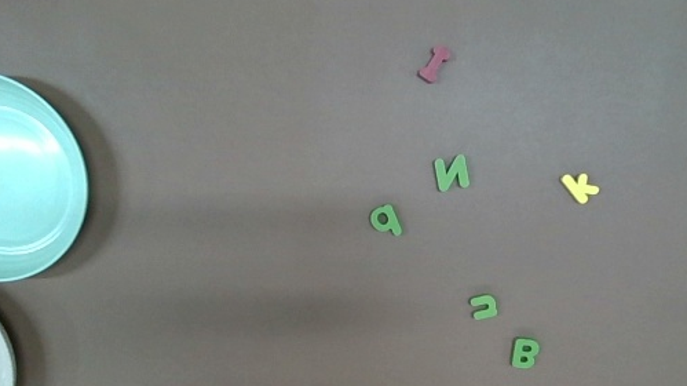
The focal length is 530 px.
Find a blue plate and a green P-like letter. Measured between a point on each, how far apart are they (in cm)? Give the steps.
Blue plate: at (21, 192), depth ≈ 52.0 cm
Green P-like letter: at (384, 219), depth ≈ 52.6 cm
Offset in the image plane ≈ 36.0 cm
Depth offset = 52.6 - 52.0 = 0.6 cm
Straight-line distance = sqrt(offset in the image plane^2 + depth offset^2) = sqrt(36.0^2 + 0.6^2) = 36.0 cm
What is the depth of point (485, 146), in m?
0.511
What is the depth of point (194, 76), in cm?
50.3
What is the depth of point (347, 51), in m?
0.497
